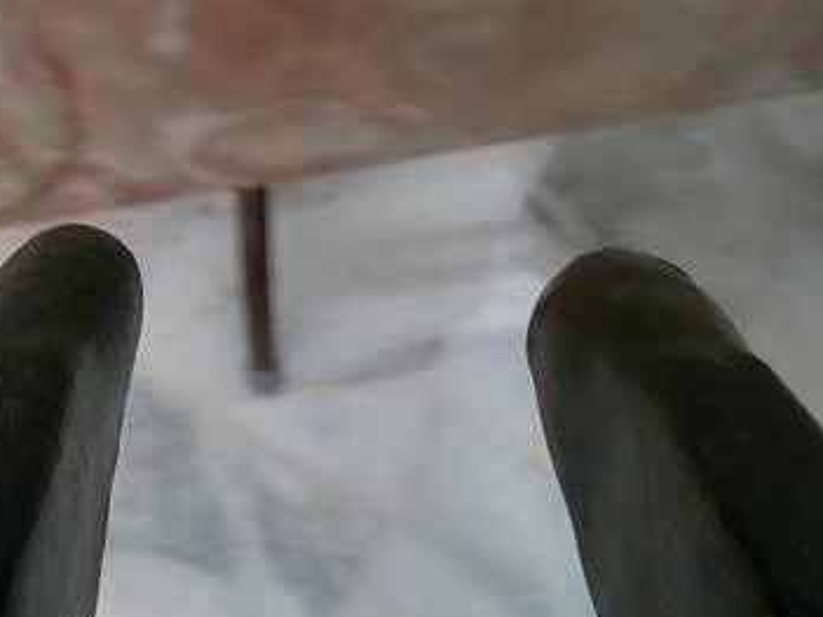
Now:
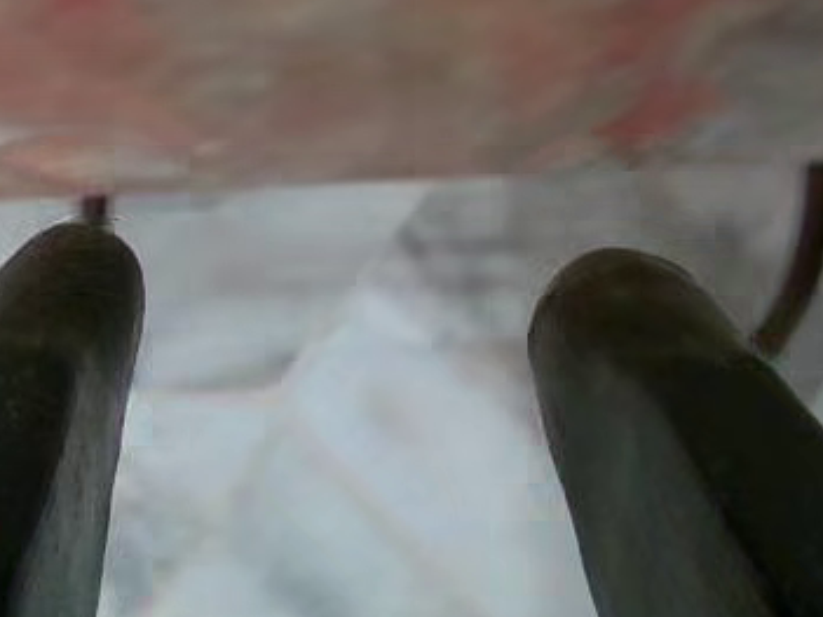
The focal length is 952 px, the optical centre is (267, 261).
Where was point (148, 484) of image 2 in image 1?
[317, 479]
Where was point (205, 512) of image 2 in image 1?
[379, 504]
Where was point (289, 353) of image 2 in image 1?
[436, 337]
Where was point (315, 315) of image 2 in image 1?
[456, 296]
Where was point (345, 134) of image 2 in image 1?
[550, 84]
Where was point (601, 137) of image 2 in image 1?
[795, 59]
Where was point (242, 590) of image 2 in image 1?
[430, 577]
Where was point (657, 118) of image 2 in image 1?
out of view
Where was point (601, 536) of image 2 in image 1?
on the gripper
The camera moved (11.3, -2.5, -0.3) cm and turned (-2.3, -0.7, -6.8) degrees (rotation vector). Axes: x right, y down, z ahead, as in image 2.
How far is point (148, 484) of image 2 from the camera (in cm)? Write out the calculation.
In image 1: (317, 479)
Lens distortion: small
Corrected for the turn = (317, 479) rotated by (2.3, 0.7, 6.8) degrees = (304, 444)
Parallax in x = 304 - 148 = 156 px
Pixels from centre = 304 - 267 = 37 px
Depth = (focal length × move right - pixels from centre × move ahead) / parallax = (952 × 11.3 - 37 × (-0.3)) / 156 = (10757.6 - (-11.1)) / 156 = 10768.7 / 156 = 69.0 cm
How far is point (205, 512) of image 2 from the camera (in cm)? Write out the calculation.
In image 1: (379, 504)
Lens distortion: small
Corrected for the turn = (379, 504) rotated by (2.3, 0.7, 6.8) degrees = (363, 476)
Parallax in x = 363 - 205 = 158 px
Pixels from centre = 363 - 267 = 96 px
Depth = (focal length × move right - pixels from centre × move ahead) / parallax = (952 × 11.3 - 96 × (-0.3)) / 158 = (10757.6 - (-28.8)) / 158 = 10786.4 / 158 = 68.3 cm
